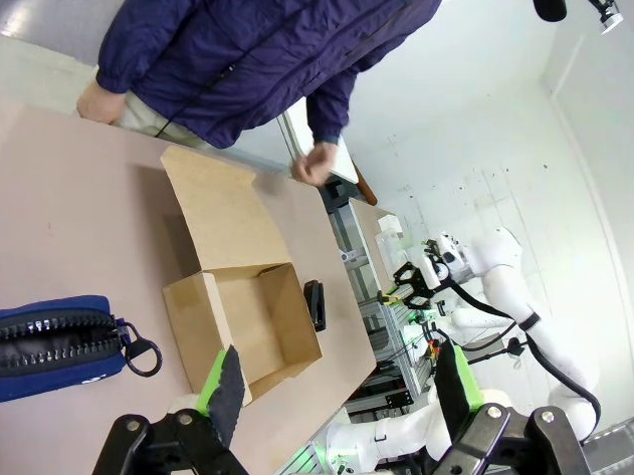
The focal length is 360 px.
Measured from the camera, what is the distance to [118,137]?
491mm

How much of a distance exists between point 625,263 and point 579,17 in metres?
2.17

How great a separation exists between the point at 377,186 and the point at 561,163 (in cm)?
181.1

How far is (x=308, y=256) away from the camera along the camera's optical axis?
92.5cm

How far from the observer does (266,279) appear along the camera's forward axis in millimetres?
688

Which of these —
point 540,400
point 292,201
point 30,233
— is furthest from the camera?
point 540,400

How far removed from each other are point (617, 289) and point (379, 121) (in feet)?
8.91

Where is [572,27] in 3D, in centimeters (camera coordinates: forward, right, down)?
(201.2, 201.7, -167.6)

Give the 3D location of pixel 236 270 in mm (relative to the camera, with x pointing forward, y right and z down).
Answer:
(540, -122, 50)

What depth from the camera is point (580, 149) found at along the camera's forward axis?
8.671 ft

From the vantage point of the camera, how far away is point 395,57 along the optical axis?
2.12 metres

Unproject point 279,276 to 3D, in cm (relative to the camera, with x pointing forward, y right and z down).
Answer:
(67.3, -6.9, 7.3)

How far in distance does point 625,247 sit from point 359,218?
2580 millimetres

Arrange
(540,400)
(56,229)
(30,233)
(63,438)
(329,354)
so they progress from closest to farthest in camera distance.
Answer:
(63,438) < (30,233) < (56,229) < (329,354) < (540,400)

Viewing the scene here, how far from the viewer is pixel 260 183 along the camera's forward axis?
2.763 ft

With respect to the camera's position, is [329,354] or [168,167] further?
[329,354]

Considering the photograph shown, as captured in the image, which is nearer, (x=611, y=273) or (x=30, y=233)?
(x=30, y=233)

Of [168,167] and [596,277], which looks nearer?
[168,167]

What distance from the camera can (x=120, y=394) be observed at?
0.36m

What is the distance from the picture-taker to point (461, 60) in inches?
91.93

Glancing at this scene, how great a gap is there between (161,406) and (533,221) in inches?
130.99

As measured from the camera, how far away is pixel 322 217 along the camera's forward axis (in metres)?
1.09

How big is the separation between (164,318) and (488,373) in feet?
11.24
